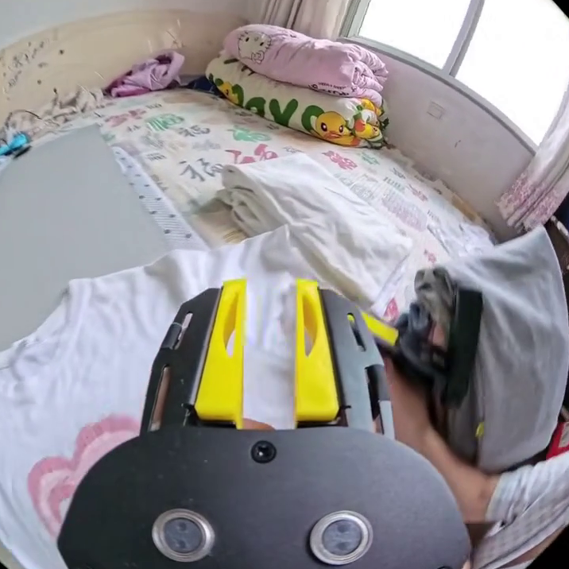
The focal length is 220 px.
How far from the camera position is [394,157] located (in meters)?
0.937

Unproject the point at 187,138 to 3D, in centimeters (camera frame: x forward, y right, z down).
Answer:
(52.7, -27.7, -42.6)

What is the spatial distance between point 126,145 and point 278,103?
602 mm

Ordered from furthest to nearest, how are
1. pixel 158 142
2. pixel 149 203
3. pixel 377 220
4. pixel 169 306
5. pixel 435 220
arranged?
1. pixel 435 220
2. pixel 158 142
3. pixel 377 220
4. pixel 149 203
5. pixel 169 306

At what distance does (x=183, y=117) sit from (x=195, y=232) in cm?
64.4

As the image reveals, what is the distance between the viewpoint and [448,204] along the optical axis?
0.813 meters

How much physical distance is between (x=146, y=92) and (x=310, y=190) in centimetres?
122.2

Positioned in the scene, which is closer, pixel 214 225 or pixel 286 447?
pixel 286 447

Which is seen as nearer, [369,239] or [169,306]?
[169,306]

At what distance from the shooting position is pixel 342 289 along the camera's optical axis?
0.326m

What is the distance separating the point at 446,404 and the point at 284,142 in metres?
0.782

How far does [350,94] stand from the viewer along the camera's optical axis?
62.2 centimetres

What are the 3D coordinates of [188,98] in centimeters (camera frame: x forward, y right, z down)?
(78.0, -44.9, -90.1)

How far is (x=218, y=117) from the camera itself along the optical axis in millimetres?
676

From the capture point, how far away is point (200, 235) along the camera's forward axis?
0.333m

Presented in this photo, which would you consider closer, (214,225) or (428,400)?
(428,400)

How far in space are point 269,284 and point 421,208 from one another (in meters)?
0.641

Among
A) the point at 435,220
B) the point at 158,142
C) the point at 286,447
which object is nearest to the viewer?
the point at 286,447

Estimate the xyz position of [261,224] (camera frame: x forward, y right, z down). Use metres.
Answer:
(0.358, -0.038, -0.099)

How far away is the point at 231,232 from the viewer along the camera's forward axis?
0.356 m

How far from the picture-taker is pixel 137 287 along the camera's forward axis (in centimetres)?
24.7

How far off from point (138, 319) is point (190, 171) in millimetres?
360

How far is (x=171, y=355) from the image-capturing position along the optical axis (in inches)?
2.92
